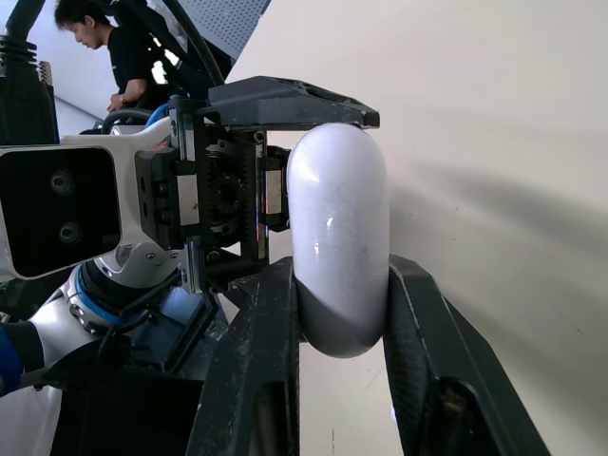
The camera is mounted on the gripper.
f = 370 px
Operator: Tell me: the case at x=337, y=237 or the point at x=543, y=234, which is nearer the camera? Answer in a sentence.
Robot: The case at x=337, y=237 sits closer.
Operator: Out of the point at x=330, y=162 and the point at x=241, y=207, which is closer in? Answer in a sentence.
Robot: I'd say the point at x=330, y=162.
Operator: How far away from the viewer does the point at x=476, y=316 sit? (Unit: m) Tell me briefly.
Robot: Roughly 0.166 m from the viewpoint.
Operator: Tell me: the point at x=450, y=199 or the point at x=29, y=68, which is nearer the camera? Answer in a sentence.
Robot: The point at x=29, y=68 is nearer.
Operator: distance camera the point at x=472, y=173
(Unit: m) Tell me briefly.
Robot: Roughly 0.195 m.
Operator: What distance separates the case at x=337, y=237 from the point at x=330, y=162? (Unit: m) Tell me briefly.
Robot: ~0.015 m
